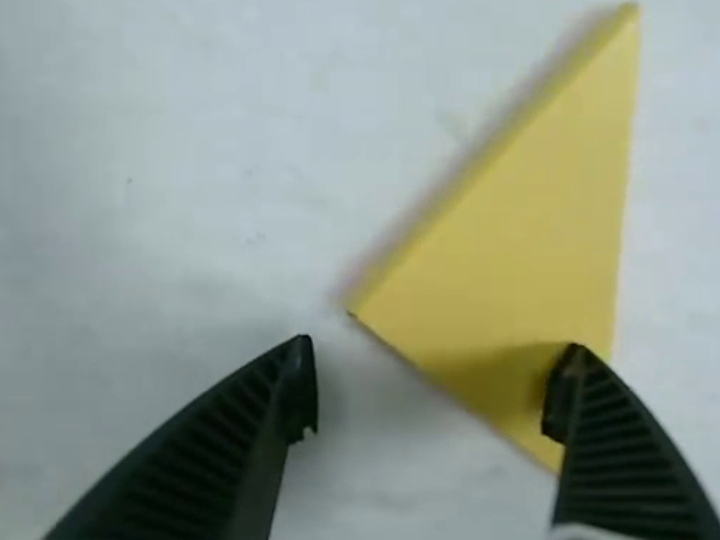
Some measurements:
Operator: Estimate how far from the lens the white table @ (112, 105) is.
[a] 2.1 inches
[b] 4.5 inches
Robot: [b] 4.5 inches
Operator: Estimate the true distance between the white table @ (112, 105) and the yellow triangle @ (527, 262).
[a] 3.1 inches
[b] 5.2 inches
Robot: [a] 3.1 inches
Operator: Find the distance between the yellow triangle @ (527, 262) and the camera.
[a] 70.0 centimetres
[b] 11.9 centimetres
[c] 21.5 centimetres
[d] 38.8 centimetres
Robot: [b] 11.9 centimetres
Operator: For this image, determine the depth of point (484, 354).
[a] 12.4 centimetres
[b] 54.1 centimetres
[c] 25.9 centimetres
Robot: [a] 12.4 centimetres
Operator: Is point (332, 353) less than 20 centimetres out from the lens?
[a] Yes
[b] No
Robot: [a] Yes
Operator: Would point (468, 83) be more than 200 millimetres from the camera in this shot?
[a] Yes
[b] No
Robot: [b] No
